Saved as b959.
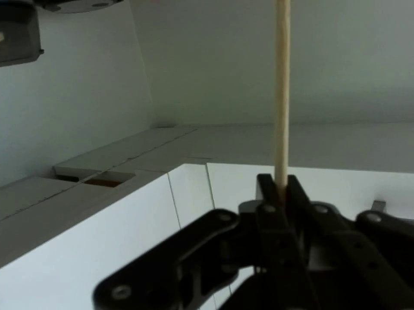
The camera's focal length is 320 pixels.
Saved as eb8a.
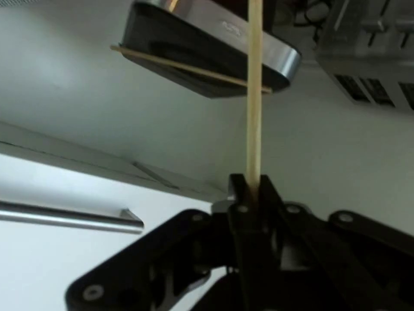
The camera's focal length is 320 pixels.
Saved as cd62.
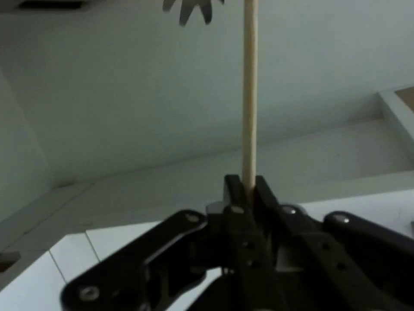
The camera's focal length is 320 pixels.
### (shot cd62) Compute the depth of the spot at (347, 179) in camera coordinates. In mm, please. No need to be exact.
374 millimetres

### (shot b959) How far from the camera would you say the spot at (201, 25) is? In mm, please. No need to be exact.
677 millimetres

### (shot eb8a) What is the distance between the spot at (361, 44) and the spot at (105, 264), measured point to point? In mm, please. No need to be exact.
539 millimetres

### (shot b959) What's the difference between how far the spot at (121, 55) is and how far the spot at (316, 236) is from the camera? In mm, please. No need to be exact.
635 millimetres

